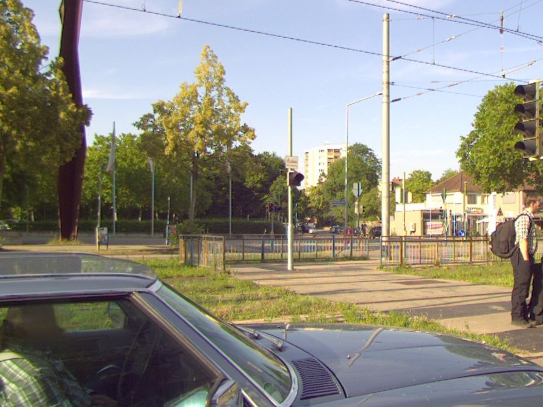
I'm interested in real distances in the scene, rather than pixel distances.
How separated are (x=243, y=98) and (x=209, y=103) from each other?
3.23 meters

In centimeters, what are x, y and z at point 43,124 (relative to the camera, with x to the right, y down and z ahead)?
(-1162, -390, 3044)

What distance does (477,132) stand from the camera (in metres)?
52.7

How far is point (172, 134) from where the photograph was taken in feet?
96.9

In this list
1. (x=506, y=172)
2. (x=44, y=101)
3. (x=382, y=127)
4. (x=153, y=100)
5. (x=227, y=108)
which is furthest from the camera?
(x=506, y=172)

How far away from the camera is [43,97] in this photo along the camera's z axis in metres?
28.3

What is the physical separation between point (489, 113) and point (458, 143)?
18.3 feet

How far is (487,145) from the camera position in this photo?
170ft

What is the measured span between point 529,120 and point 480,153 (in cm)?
4741

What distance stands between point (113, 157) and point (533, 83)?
58.2 m

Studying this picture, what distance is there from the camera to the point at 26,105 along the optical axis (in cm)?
2631

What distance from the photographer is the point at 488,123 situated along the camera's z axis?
52187 mm

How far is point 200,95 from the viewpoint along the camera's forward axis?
29517mm

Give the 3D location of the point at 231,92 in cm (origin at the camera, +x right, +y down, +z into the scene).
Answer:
(-224, -614, 3316)

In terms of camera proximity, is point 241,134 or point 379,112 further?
point 241,134

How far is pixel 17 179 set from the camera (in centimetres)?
4075

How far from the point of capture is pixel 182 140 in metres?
31.3

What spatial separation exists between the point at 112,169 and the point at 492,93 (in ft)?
128

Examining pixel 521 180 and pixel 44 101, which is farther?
pixel 521 180

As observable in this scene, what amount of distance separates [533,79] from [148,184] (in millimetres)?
57458

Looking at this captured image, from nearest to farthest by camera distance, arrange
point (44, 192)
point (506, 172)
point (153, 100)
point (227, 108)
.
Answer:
1. point (153, 100)
2. point (227, 108)
3. point (506, 172)
4. point (44, 192)

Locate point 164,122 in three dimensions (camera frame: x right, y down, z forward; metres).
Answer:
(-5.66, -4.18, 31.39)

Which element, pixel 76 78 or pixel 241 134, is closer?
pixel 241 134
